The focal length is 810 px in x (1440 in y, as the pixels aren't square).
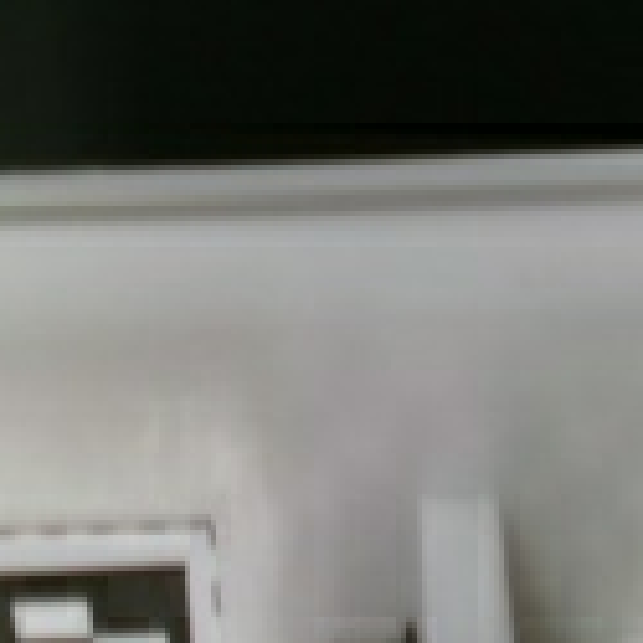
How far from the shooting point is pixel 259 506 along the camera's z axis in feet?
0.364

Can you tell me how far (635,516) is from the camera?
4.24 inches

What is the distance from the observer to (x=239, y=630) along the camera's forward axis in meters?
0.116

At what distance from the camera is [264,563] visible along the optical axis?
11.3 cm
